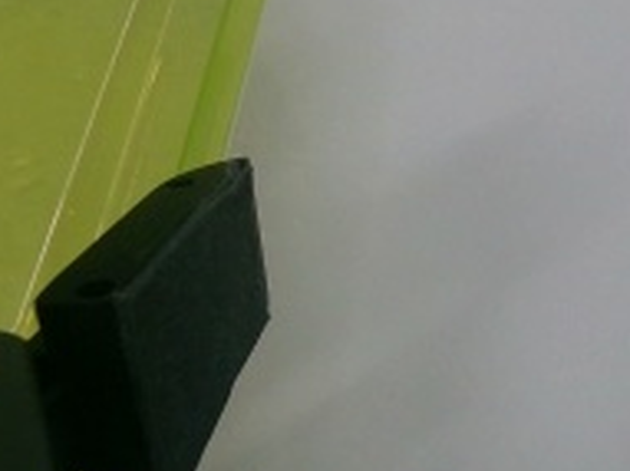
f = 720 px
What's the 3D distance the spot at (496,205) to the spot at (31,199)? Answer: 113mm
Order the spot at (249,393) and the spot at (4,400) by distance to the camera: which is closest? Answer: the spot at (4,400)
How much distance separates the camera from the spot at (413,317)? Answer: 176mm
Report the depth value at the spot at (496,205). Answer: 186mm
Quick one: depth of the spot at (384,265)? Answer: 180mm
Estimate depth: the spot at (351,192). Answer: 187mm
